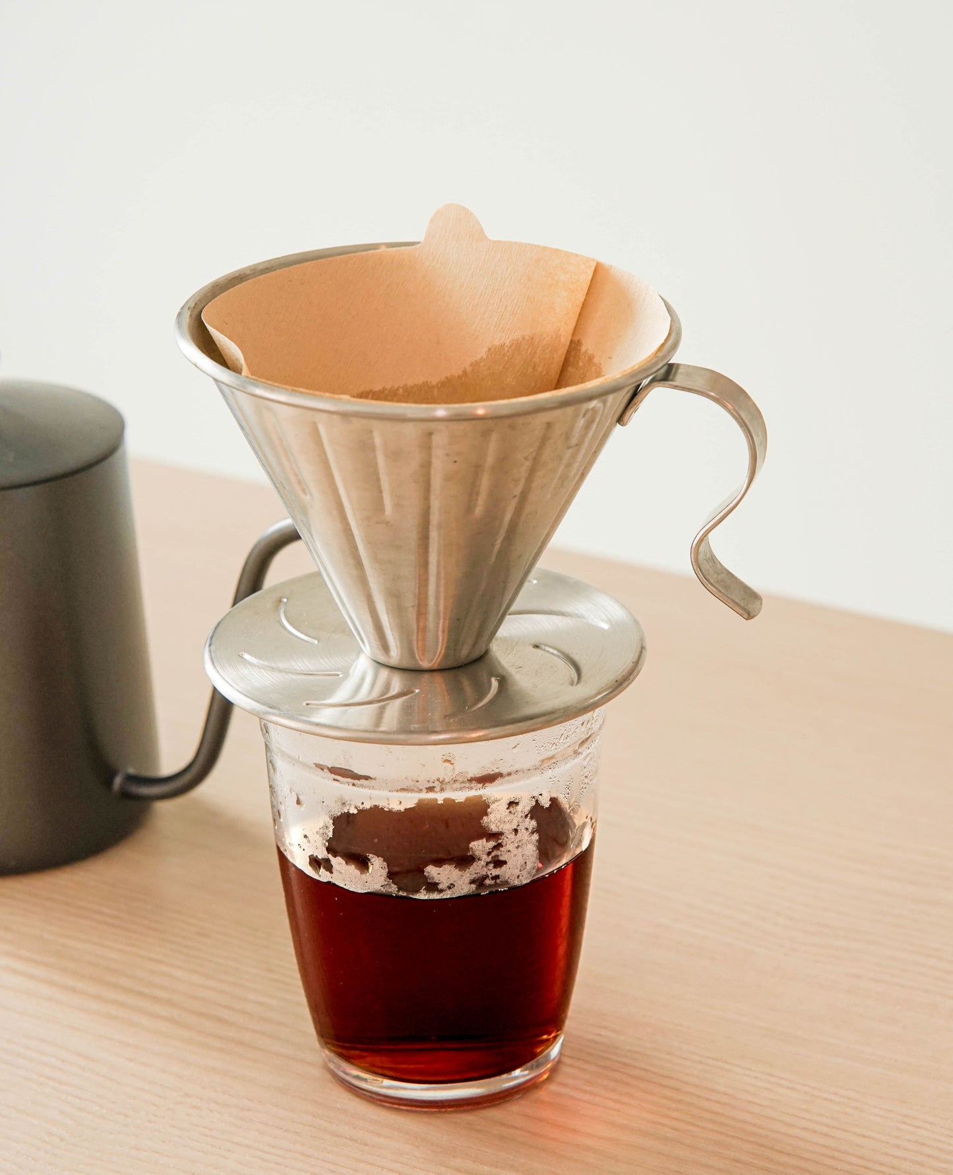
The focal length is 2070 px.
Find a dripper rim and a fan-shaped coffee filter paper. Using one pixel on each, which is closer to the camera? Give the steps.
Dripper rim: at (390, 410), depth ≈ 43.8 cm
Fan-shaped coffee filter paper: at (438, 321), depth ≈ 51.2 cm
Comparison: 43.8 < 51.2
Closer to the camera: dripper rim
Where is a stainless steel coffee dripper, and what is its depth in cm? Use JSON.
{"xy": [449, 488], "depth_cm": 45.9}
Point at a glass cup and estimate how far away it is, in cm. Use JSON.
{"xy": [438, 903], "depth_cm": 50.1}
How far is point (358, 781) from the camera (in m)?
0.509
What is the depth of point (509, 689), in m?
0.498
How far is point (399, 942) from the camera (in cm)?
50.7
